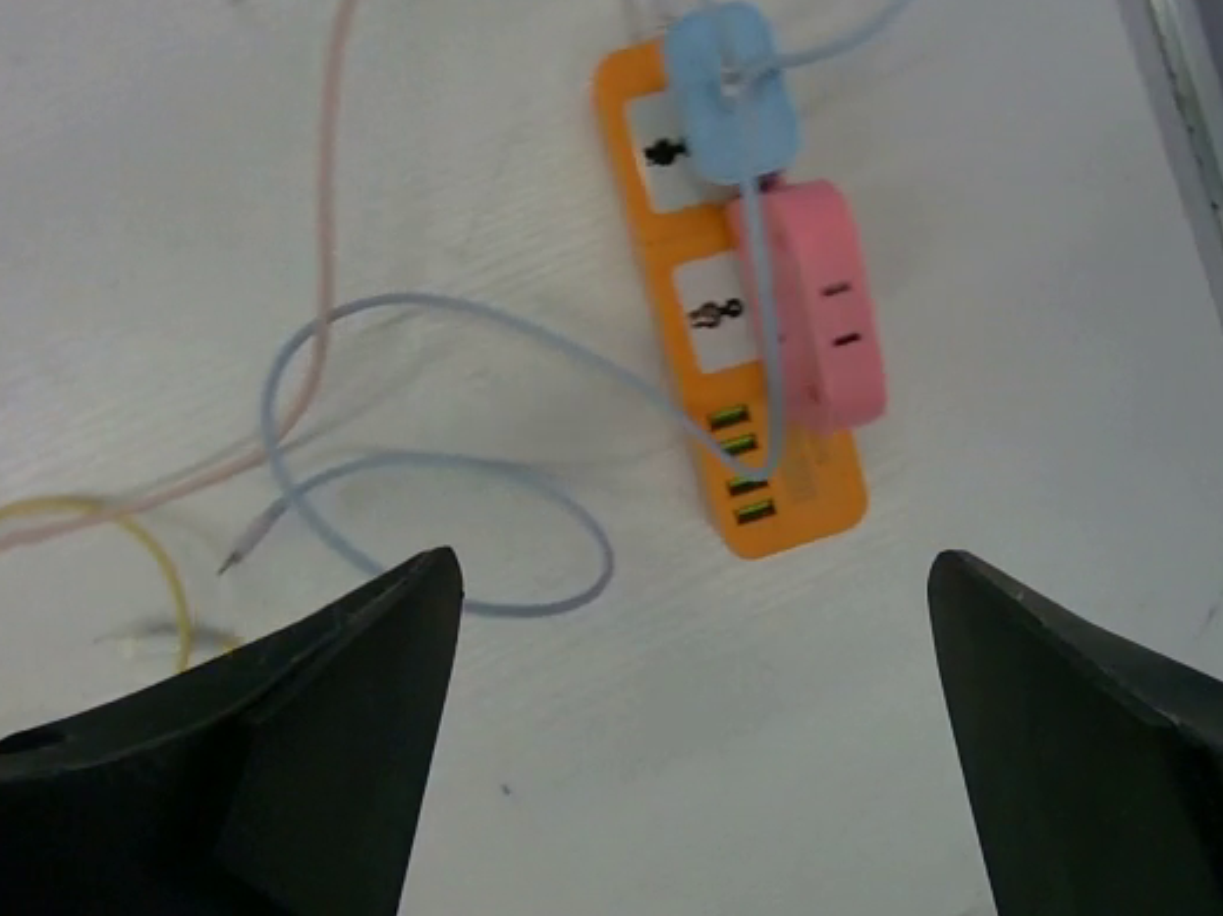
In this image, the depth of the orange power strip is roughly 293 mm.
The physical length of the pink plug comes to roughly 61 mm.
The z-distance from the camera to the pink plug is 225 mm.
